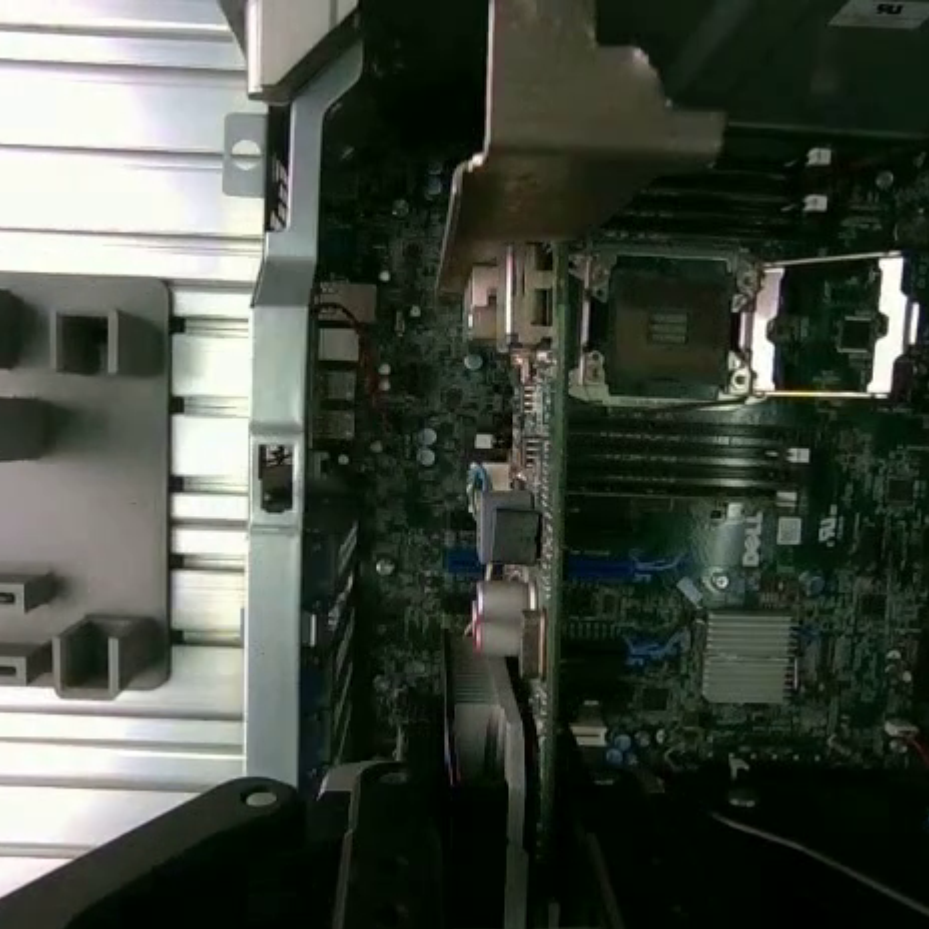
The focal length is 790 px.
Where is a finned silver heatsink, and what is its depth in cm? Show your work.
Pixel: (745, 657)
Edge pixels: (746, 611), (746, 703)
Apparent size = 703 - 611 = 92 px
Physical size: about 4.7 cm
Distance = focal length * physical size / apparent size = 790 * 4.7 / 92 = 40.4 cm
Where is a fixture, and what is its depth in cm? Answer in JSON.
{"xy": [99, 401], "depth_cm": 38.7}
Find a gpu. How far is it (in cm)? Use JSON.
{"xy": [581, 143], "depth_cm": 7.9}
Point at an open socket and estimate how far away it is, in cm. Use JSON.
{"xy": [663, 319], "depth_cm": 37.2}
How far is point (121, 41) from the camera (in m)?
0.375
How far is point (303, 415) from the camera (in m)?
0.228
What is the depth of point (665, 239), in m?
0.369
